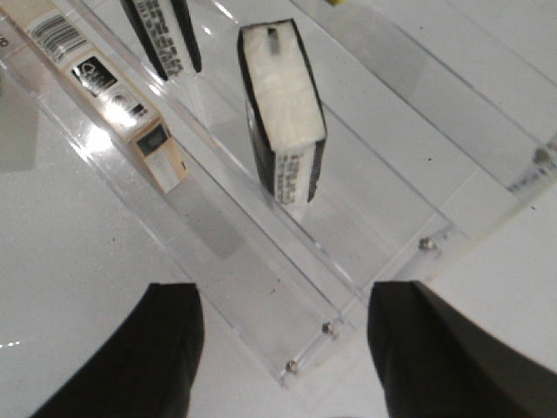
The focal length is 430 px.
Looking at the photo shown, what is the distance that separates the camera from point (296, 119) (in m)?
0.156

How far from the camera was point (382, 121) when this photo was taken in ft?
1.071

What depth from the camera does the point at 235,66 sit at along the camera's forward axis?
334 millimetres

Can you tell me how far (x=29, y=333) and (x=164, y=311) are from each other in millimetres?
220

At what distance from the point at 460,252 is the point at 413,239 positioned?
0.033 metres

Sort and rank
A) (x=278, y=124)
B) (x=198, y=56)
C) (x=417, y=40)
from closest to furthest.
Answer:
(x=278, y=124) → (x=198, y=56) → (x=417, y=40)

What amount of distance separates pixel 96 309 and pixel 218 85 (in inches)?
7.09

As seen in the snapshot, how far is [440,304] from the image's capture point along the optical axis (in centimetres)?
9.8

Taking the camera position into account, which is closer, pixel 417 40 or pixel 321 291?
pixel 321 291

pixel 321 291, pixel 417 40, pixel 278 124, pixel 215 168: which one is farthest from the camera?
pixel 417 40

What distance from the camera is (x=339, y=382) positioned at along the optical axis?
0.270 meters

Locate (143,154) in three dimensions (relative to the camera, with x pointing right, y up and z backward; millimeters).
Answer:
(-72, 24, -234)

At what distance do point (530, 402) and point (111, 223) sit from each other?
273mm

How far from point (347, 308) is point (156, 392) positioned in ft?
0.727

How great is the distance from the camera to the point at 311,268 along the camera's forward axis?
0.289 m

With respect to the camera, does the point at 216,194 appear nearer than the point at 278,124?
No

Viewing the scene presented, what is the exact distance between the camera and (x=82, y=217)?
294 mm

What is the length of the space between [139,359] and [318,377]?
208 mm

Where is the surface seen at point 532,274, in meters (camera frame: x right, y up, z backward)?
(0.176, -0.052, -0.296)

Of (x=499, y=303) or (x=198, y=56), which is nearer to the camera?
(x=198, y=56)

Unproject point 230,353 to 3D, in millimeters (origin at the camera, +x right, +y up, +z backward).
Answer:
(-29, -97, -272)

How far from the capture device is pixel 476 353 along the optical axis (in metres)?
0.079

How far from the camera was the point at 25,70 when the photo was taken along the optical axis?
32.2 cm
